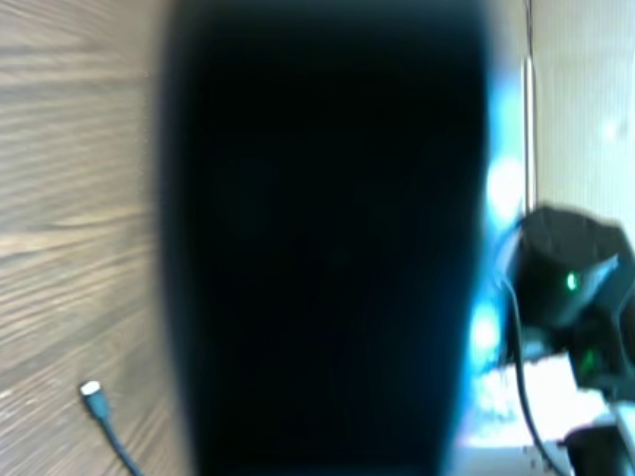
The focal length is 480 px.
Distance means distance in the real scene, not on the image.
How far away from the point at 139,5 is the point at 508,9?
2.681 ft

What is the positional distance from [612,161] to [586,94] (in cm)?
14.8

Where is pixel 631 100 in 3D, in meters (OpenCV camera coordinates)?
(0.622, -0.274, 0.944)

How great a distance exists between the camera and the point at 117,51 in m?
0.359

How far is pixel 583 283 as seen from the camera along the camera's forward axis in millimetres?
305

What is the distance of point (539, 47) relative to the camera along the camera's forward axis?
3.138 feet

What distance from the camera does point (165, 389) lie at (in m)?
0.401

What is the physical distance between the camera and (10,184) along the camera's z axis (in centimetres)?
26.1

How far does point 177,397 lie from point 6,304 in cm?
20.0

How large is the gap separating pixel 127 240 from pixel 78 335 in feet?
0.276

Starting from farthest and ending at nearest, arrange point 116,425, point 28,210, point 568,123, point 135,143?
1. point 568,123
2. point 135,143
3. point 28,210
4. point 116,425

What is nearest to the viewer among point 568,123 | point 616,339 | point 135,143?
point 616,339

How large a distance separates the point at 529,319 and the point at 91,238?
0.309 m

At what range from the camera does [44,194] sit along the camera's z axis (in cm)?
28.4

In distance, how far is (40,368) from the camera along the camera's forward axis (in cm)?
27.4

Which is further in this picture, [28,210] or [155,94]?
[155,94]

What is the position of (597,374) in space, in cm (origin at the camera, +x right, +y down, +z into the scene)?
(19.9, 9.7, 33.9)

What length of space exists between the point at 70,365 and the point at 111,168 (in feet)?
0.464

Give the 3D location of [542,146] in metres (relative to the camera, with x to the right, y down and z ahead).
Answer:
(0.469, -0.190, 0.995)

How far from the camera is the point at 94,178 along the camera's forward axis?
1.077ft

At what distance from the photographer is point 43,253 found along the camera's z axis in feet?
0.921

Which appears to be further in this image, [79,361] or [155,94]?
[155,94]

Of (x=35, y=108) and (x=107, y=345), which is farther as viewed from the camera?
(x=107, y=345)
